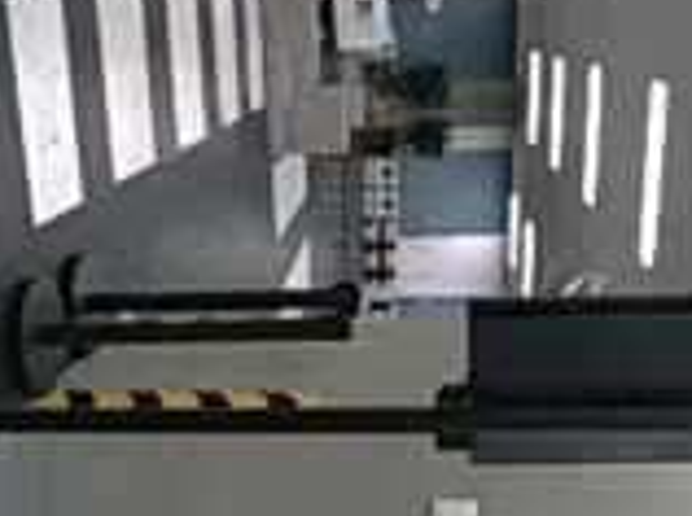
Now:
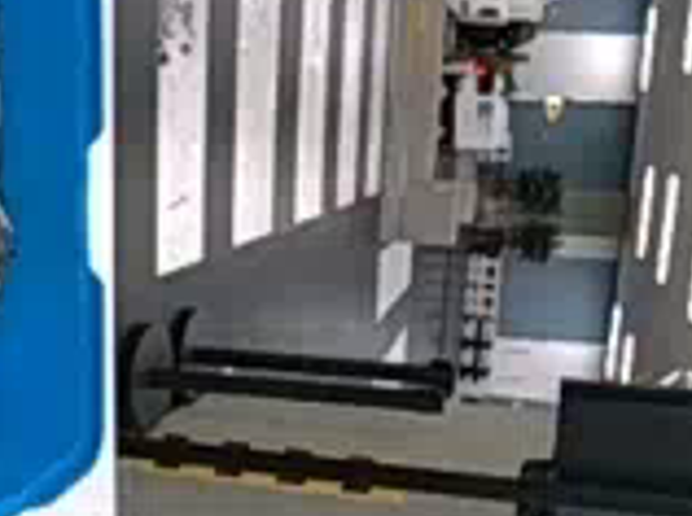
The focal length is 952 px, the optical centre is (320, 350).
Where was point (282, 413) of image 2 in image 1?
[185, 355]
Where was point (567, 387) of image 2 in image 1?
[474, 305]
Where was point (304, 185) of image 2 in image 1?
[184, 107]
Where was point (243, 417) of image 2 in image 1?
[146, 364]
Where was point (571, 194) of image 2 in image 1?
[459, 86]
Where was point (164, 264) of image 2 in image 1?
[41, 212]
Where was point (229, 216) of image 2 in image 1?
[107, 151]
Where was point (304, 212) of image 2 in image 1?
[188, 135]
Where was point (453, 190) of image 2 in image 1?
[340, 95]
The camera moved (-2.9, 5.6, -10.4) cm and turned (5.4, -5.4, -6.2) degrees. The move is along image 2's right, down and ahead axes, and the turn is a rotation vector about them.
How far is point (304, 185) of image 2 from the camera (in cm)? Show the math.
In image 1: (184, 107)
Lens distortion: small
Without the rotation = (184, 107) rotated by (-5.4, 5.4, 6.2) degrees = (298, 194)
Disparity in y = 194 - 185 = 9 px, too small to triangulate
Depth ~ 454.9 cm
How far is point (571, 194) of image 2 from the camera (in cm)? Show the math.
In image 1: (459, 86)
Lens distortion: small
Without the rotation = (459, 86) rotated by (-5.4, 5.4, 6.2) degrees = (571, 197)
Disparity in y = 197 - 194 = 3 px, too small to triangulate
Depth ~ 1101.5 cm
